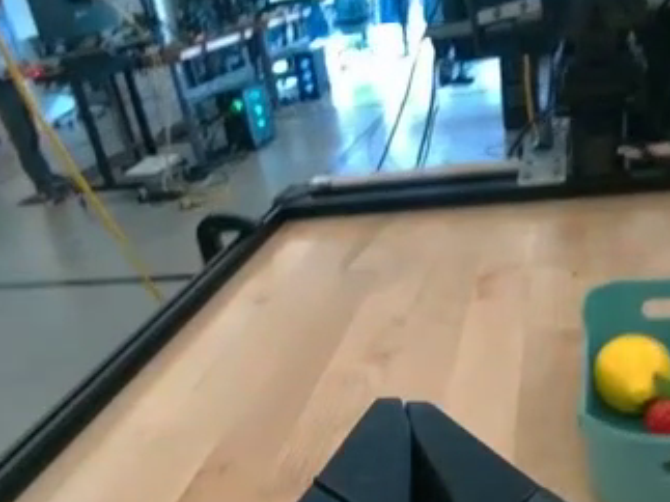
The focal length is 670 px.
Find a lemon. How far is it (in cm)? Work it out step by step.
Pixel: (631, 361)
Edges: (601, 398), (658, 341)
Size in pixels = √((658 - 601)² + (398 - 341)²) = 81 px
Real size ≈ 4.3 cm
Depth = focal length × real size / size in pixels = 670 × 4.3 / 81 = 35.6 cm
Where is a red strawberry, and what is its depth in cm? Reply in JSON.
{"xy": [668, 413], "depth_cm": 33.2}
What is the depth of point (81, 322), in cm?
262.1
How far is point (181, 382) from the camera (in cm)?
51.0
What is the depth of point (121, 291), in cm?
284.5
